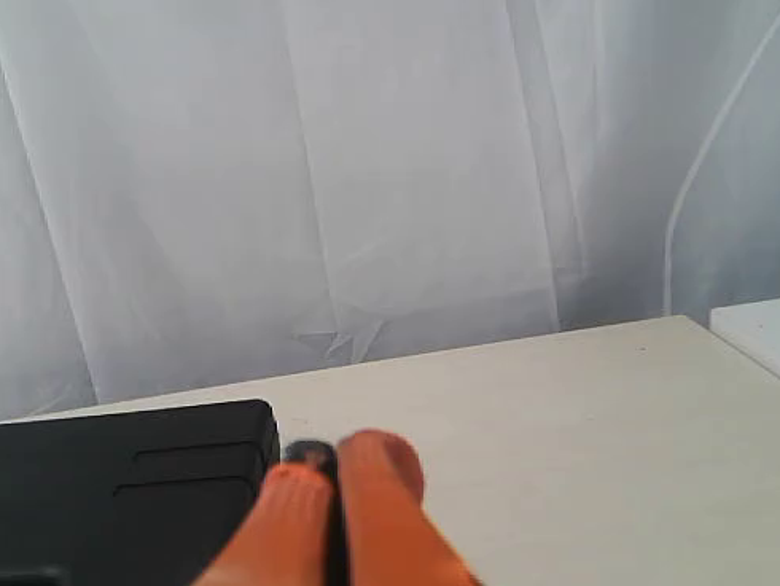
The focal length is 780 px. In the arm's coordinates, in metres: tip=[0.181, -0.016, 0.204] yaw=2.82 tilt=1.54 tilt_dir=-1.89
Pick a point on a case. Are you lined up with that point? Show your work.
Case: at (42, 534)
Where the gripper would land if it went straight down: below the picture
Error right in the picture ≈ -0.190 m
Error up in the picture ≈ 0.256 m
Picture right, in the arm's axes = (cos(yaw), sin(yaw)) = (cos(2.82), sin(2.82)) = (-0.949, 0.316)
Picture up, in the arm's axes = (-sin(yaw), cos(yaw)) = (-0.316, -0.949)
Move = error right × picture right + error up × picture up = -0.190 × (-0.949, 0.316) + 0.256 × (-0.316, -0.949) = (0.099, -0.303) m
New position = tip + move = (0.181, -0.016) + (0.099, -0.303) = (0.280, -0.319) m
Length of the move = √(0.099² + (-0.303)²) = 0.319 m
Lined up (within 0.02 m)? 0.319 ≥ 0.02, so no
